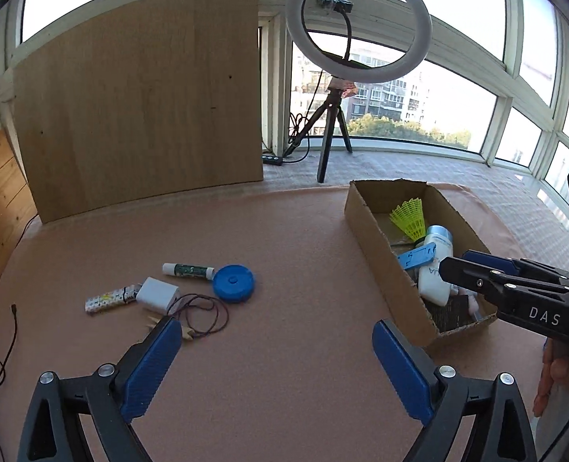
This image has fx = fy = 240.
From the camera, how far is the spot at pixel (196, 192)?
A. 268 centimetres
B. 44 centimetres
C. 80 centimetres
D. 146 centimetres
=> B
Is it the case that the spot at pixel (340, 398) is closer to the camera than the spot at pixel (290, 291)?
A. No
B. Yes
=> B
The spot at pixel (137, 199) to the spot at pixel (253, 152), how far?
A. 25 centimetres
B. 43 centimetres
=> A
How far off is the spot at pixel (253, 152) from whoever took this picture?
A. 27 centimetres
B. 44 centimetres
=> B
